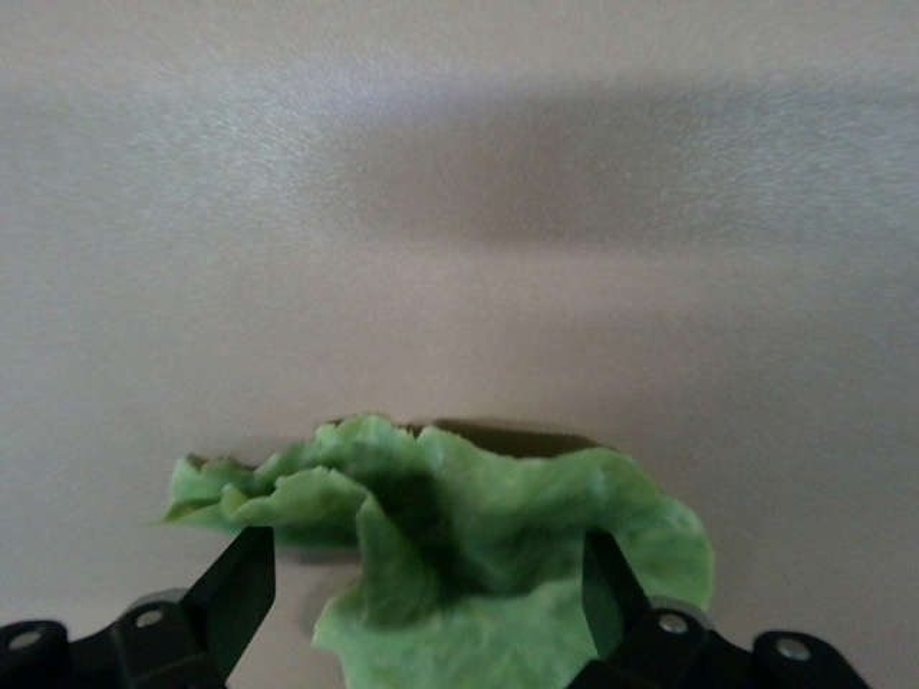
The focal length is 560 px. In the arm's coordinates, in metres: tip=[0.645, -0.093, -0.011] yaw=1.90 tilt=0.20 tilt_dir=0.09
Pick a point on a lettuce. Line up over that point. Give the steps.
Lettuce: at (467, 534)
Going straight down, the gripper lands at: (429, 561)
Error right in the image ≈ 0.012 m
Error up in the image ≈ 0.020 m
Image right, in the arm's axes = (cos(yaw), sin(yaw)) = (cos(1.90), sin(1.90)) = (-0.323, 0.946)
Image up, in the arm's axes = (-sin(yaw), cos(yaw)) = (-0.946, -0.323)
Move = error right × image right + error up × image up = 0.012 × (-0.323, 0.946) + 0.020 × (-0.946, -0.323) = (-0.023, 0.005) m
Target = tip + move = (0.645, -0.093) + (-0.023, 0.005) = (0.622, -0.088) m
Length of the move = √((-0.023)² + 0.005²) = 0.024 m
Lined up already (within 0.02 m)? 0.024 ≥ 0.02, so no
